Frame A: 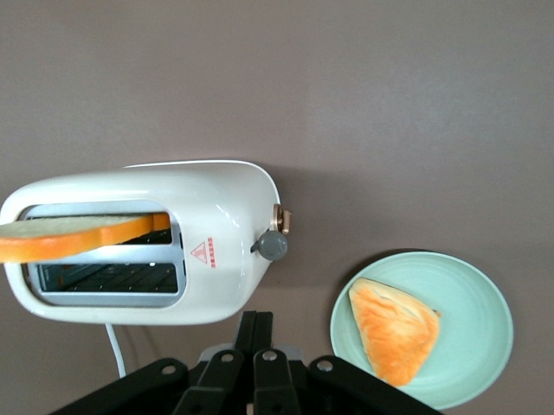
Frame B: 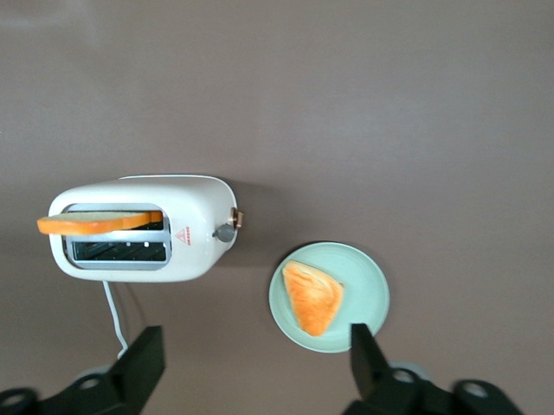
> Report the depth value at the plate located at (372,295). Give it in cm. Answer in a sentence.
From the viewpoint of this photo, the plate located at (372,295) is 56.9 centimeters away.
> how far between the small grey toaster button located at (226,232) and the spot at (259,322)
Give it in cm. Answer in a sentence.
The distance separating the small grey toaster button located at (226,232) and the spot at (259,322) is roughly 24.7 centimeters.
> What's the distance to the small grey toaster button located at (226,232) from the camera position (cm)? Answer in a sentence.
The camera is separated from the small grey toaster button located at (226,232) by 43.7 centimeters.
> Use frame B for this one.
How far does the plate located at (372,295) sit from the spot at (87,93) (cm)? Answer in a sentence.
The 3D distance between the spot at (87,93) and the plate located at (372,295) comes to 59.5 centimeters.
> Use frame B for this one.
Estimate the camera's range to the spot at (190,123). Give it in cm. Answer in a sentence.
The distance between the lens and the spot at (190,123) is 55.6 centimeters.
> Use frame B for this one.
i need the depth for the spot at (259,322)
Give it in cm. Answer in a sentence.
From the lens, the spot at (259,322) is about 60.5 centimeters away.
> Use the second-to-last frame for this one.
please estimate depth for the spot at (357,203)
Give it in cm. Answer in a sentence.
The distance between the lens and the spot at (357,203) is 39.1 centimeters.
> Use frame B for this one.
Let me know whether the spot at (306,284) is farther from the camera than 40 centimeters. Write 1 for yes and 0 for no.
1
